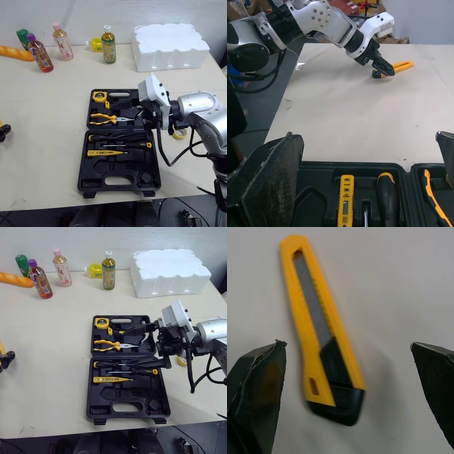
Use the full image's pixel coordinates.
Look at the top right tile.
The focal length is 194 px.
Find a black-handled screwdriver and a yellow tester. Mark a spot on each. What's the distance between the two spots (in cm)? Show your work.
Black-handled screwdriver: at (385, 197), depth ≈ 23.5 cm
Yellow tester: at (346, 197), depth ≈ 22.3 cm
Difference in the image plane ≈ 4.6 cm
Depth difference = 23.5 - 22.3 = 1.2 cm
Distance = sqrt(difference in the image plane^2 + depth difference^2) = sqrt(4.6^2 + 1.2^2) = 4.8 cm
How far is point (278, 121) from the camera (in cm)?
36.3
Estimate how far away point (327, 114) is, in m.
0.381
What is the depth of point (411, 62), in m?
0.525
